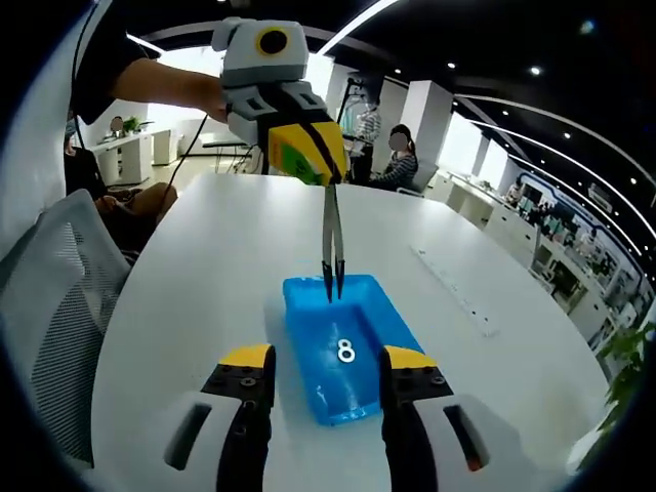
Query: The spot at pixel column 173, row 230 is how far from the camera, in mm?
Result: around 349 mm
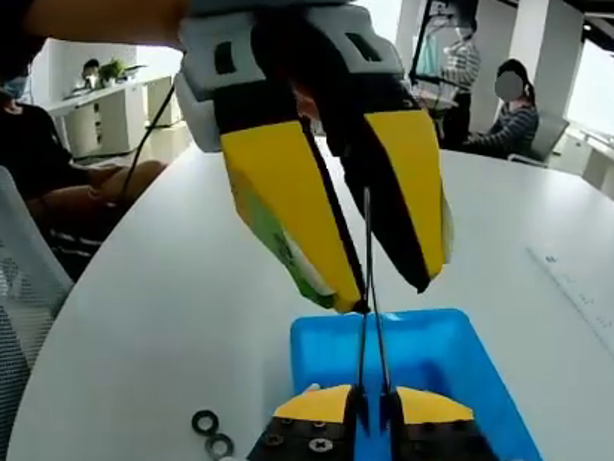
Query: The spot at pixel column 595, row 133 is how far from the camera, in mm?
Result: around 3155 mm
